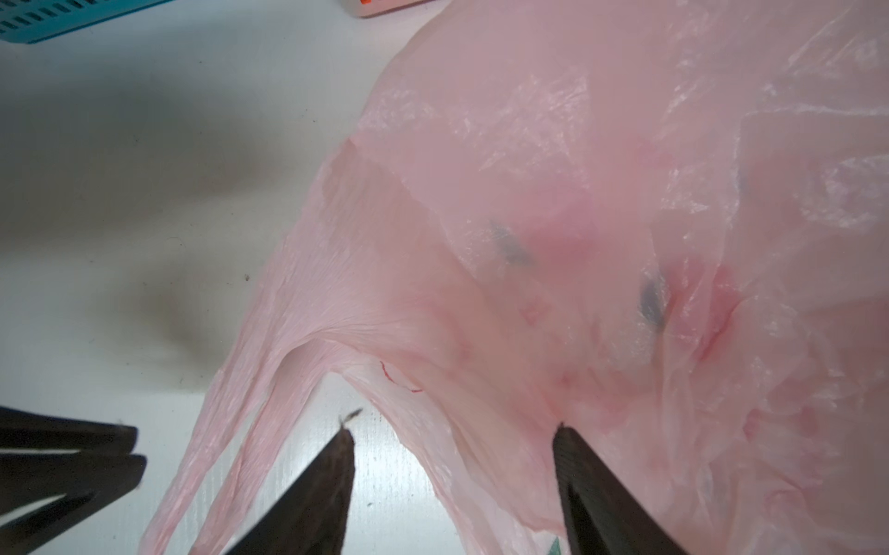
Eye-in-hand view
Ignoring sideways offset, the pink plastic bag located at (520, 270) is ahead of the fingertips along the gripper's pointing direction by 101 mm.
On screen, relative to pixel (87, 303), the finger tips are lower.
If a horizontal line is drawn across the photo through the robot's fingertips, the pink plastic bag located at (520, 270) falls above it.
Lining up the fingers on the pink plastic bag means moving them 40 mm right and 5 mm up.
